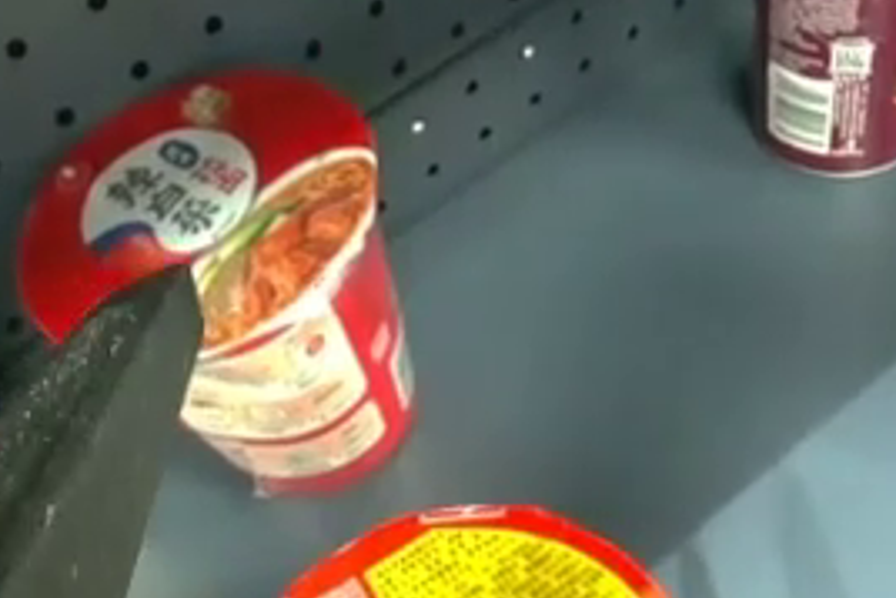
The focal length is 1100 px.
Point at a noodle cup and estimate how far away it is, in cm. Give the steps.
Position in the image: (222, 185)
Endpoints: (177, 88), (237, 464)
Size in the image = sqrt((237 - 177)^2 + (464 - 88)^2) = 381 px
Actual size ≈ 11.4 cm
Distance from the camera = focal length * actual size / size in the image = 1100 * 11.4 / 381 = 32.9 cm
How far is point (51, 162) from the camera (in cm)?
31.6
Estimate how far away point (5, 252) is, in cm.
32.3
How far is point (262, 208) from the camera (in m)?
0.29
